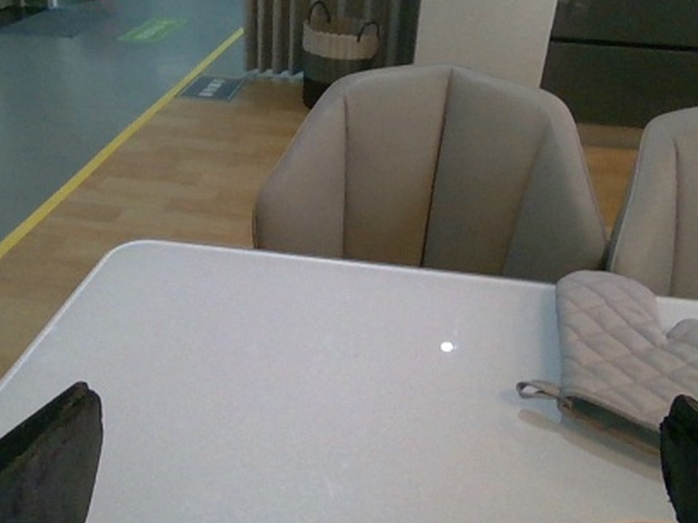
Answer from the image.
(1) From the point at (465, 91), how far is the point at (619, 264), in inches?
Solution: 11.3
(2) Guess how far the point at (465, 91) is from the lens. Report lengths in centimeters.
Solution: 87.8
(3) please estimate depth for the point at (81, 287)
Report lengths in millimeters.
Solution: 757
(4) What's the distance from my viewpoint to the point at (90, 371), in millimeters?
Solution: 625
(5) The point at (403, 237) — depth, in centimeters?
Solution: 94.1
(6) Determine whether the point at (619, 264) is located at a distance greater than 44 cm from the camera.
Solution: Yes.
